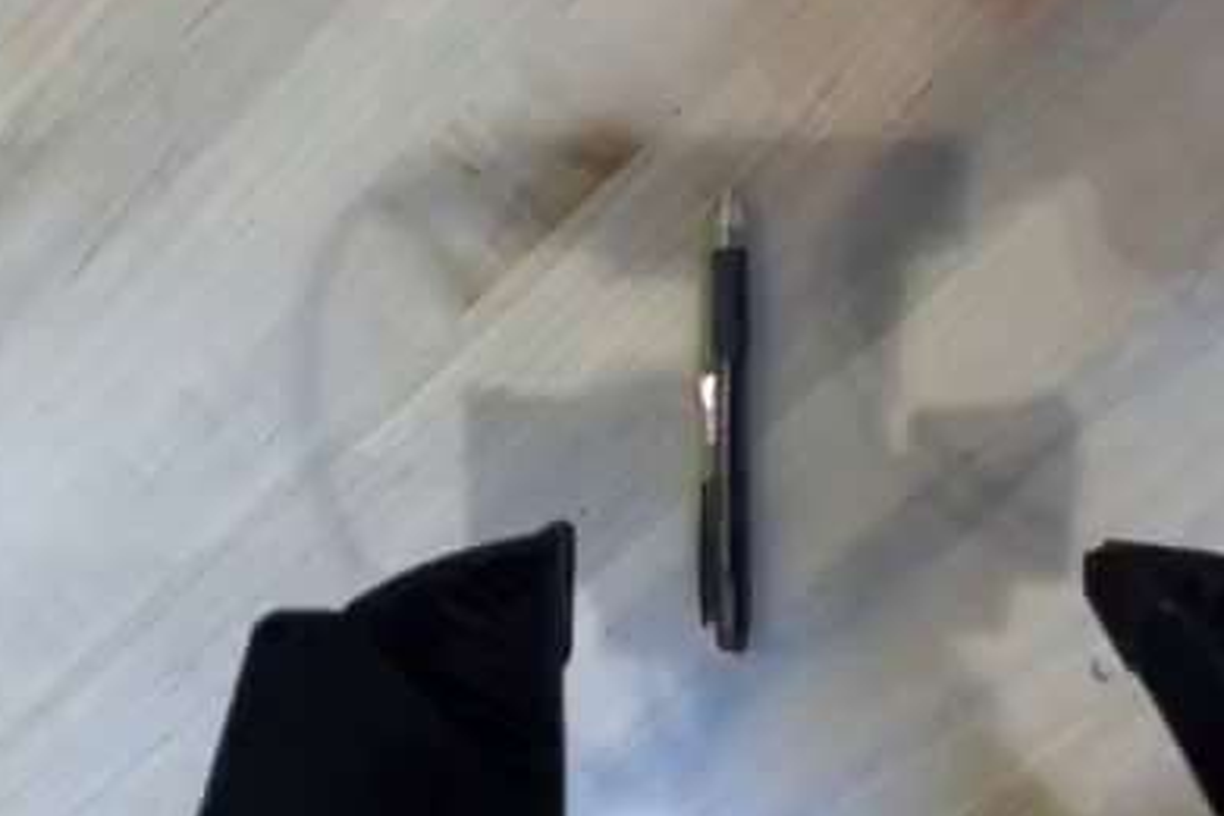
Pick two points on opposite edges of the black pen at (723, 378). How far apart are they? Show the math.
True size: about 14.2 cm
Opposite edges: (723, 196), (723, 648)
Size in the image = 648 - 196 = 452 px
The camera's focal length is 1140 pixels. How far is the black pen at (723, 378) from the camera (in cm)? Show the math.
Depth = focal length * true size / size in the image = 1140 * 14.2 / 452 = 35.8 cm
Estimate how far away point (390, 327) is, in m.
0.365
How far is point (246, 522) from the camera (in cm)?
37.9
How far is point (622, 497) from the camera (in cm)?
37.0
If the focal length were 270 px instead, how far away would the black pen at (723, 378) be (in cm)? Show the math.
Depth = focal length * true size / size in the image = 270 * 14.2 / 452 = 8.5 cm
